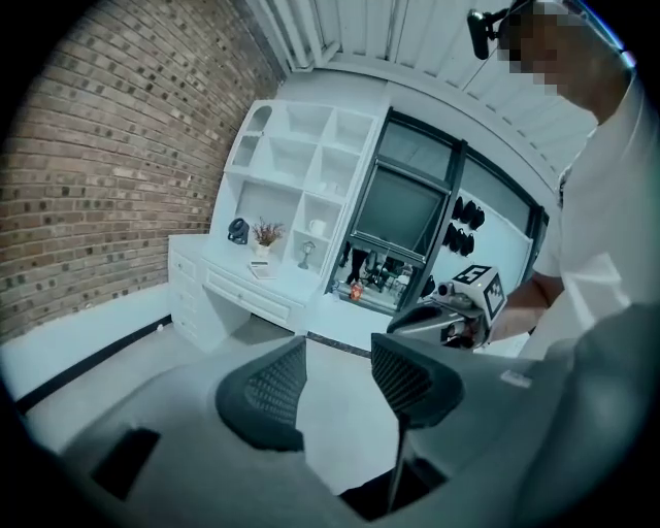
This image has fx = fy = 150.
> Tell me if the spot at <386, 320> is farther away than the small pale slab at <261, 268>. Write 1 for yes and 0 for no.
1
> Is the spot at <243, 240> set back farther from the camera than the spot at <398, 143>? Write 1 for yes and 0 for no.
0
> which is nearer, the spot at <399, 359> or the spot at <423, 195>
the spot at <399, 359>
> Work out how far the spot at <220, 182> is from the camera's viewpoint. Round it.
4 feet
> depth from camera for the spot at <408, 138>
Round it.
5 feet
